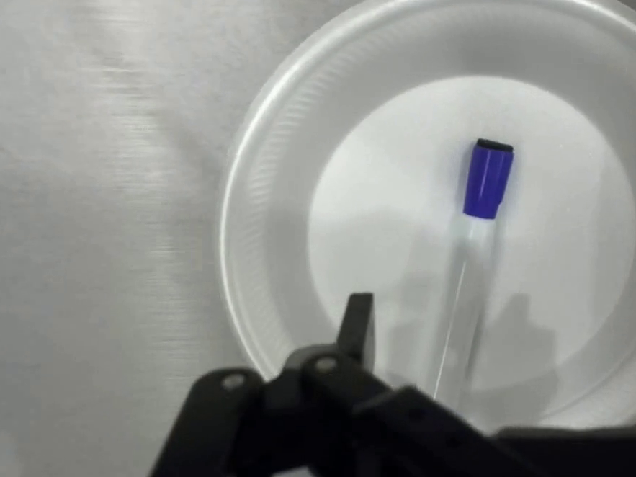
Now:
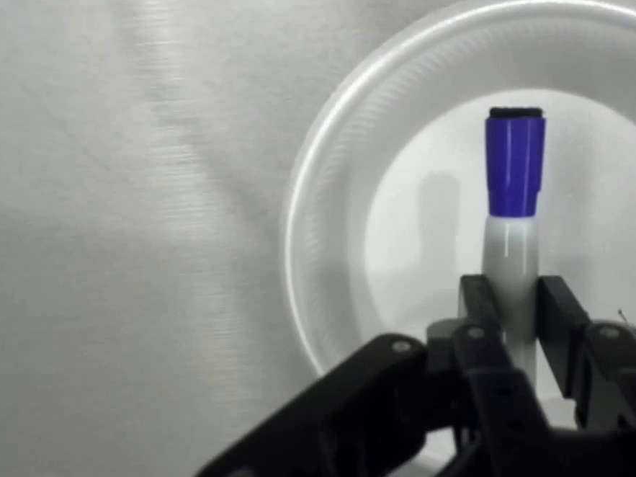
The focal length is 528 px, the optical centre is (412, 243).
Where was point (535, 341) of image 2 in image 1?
moved
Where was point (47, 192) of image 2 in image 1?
out of view
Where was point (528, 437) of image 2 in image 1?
on the gripper
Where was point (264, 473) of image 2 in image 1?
on the gripper
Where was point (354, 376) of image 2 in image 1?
on the gripper
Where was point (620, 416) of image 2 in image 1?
on the gripper
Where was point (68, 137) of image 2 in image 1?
out of view
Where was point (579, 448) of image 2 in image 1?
on the gripper
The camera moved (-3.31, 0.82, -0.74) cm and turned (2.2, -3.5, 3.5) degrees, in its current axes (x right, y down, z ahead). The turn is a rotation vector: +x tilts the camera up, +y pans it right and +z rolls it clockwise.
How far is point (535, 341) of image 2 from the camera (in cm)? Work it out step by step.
Match in image 1: it moved, so can't triangulate
Depth by eye ≈ 17.6 cm
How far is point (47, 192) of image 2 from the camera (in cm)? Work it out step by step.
Match in image 1: out of view, so can't triangulate
Depth by eye ≈ 24.6 cm
